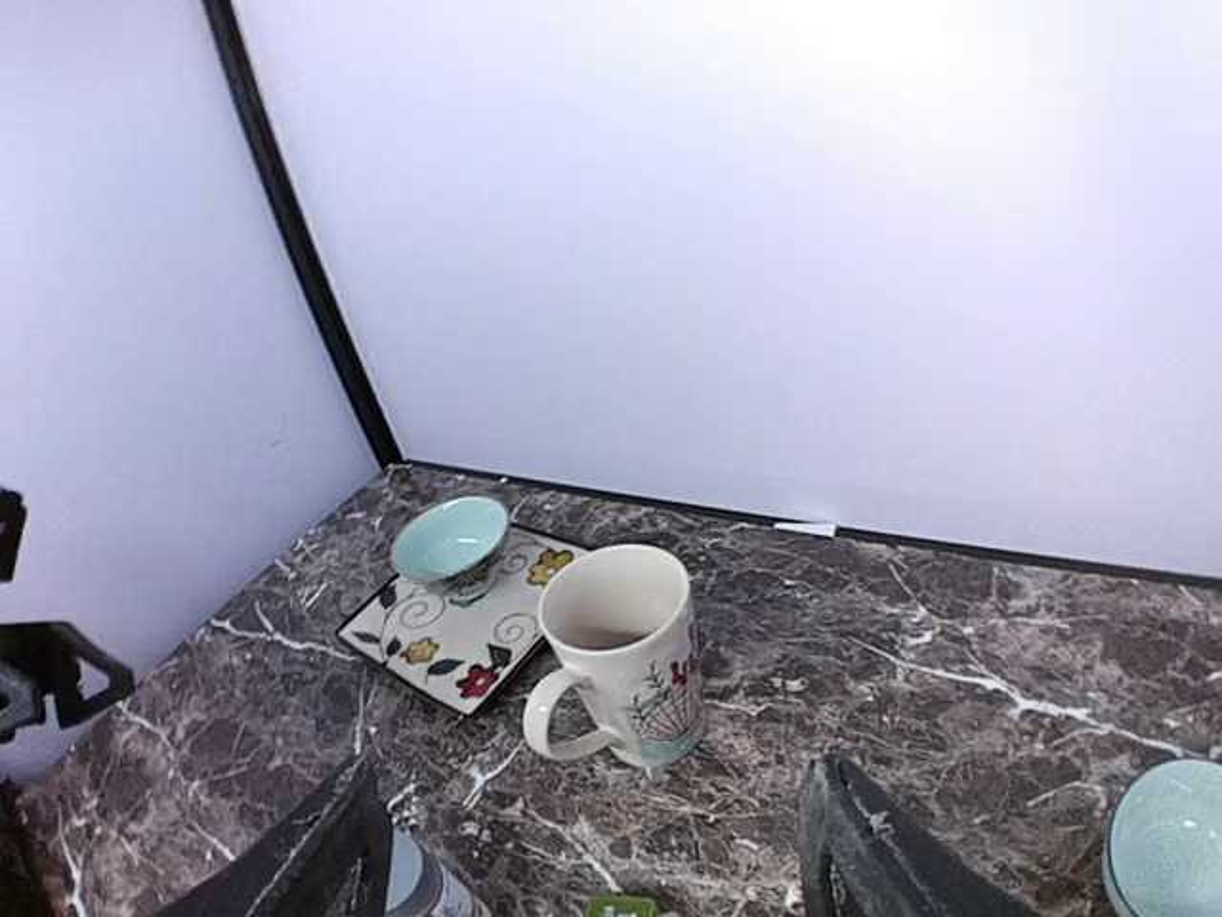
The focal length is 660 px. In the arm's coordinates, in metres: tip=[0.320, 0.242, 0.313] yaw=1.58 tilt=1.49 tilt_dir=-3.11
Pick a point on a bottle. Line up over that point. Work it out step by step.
Bottle: at (426, 889)
Spot straight below the gripper: below the picture
Error right in the picture ≈ -0.137 m
Error up in the picture ≈ 0.074 m
Picture right, in the arm's axes = (cos(yaw), sin(yaw)) = (cos(1.58), sin(1.58)) = (-0.009, 1.000)
Picture up, in the arm's axes = (-sin(yaw), cos(yaw)) = (-1.000, -0.009)
Move = error right × picture right + error up × picture up = -0.137 × (-0.009, 1.000) + 0.074 × (-1.000, -0.009) = (-0.073, -0.138) m
Target = tip + move = (0.320, 0.242) + (-0.073, -0.138) = (0.247, 0.104) m
Length of the move = √((-0.073)² + (-0.138)²) = 0.156 m
Lined up before the move (within 0.02 m)? 0.156 ≥ 0.02, so no
